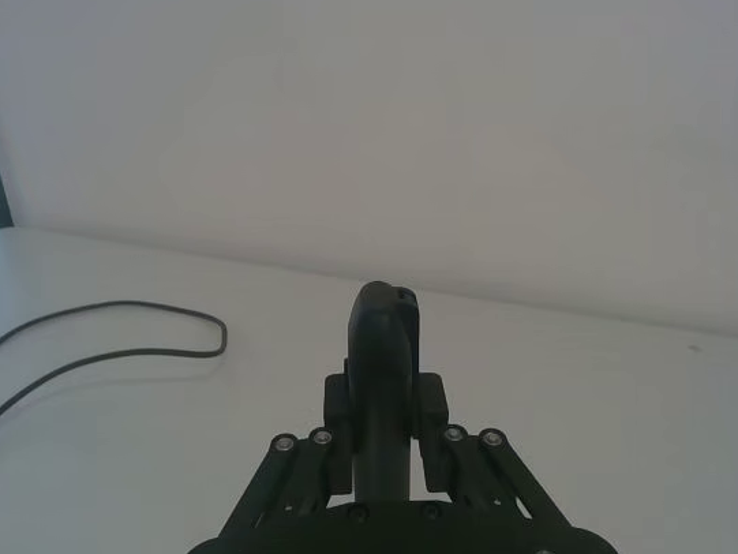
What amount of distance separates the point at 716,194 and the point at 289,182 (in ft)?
1.358

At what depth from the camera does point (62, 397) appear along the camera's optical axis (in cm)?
40.9

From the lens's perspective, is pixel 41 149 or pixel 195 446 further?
pixel 41 149

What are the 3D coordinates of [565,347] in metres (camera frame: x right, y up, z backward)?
(0.176, -0.063, -0.487)

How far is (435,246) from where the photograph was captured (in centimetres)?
57.8

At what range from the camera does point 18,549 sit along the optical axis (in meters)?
0.290

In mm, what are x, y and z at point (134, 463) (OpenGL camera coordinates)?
(-155, -123, -350)

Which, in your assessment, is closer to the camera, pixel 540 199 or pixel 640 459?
pixel 640 459

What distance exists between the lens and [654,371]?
45.4 centimetres

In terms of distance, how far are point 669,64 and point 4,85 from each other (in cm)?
74.0

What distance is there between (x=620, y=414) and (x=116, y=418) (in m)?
0.373

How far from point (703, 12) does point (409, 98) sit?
0.246 metres

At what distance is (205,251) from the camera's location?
0.671 m

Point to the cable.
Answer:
(115, 304)

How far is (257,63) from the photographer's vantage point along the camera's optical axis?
0.550 meters

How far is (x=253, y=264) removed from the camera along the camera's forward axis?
0.643 metres

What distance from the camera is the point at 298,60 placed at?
53.6cm

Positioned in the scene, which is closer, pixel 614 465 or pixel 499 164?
pixel 614 465
